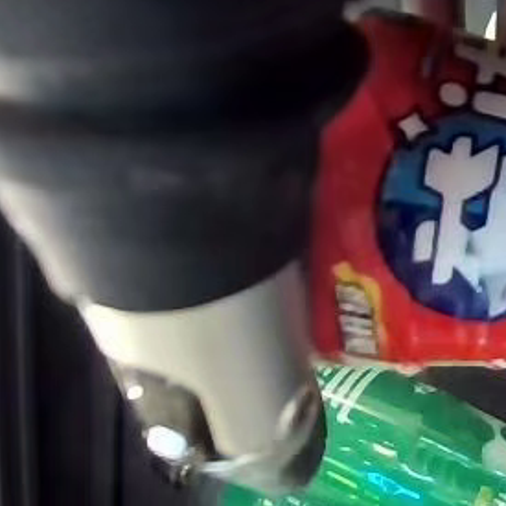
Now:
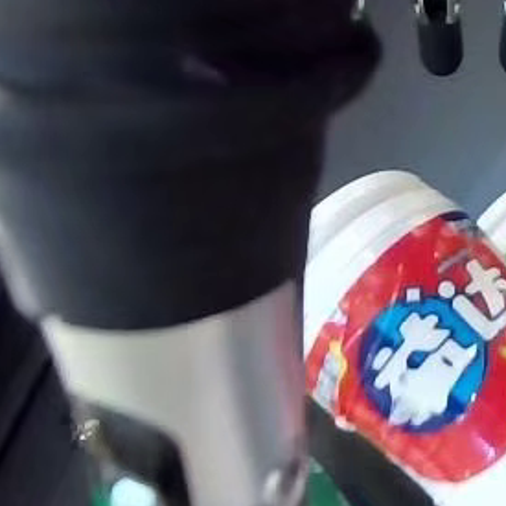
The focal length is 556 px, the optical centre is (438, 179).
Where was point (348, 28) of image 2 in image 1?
on the gripper
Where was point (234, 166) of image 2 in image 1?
on the gripper
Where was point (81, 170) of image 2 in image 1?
on the gripper
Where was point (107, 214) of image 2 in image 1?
on the gripper
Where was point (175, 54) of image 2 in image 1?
on the gripper
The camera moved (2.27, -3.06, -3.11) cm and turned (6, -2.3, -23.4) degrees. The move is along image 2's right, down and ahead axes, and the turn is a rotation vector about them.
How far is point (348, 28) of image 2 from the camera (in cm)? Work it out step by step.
In image 1: it moves with the camera, so can't triangulate
Depth ≈ 6.0 cm
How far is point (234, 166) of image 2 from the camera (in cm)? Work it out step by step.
In image 1: it moves with the camera, so can't triangulate
Depth ≈ 5.9 cm
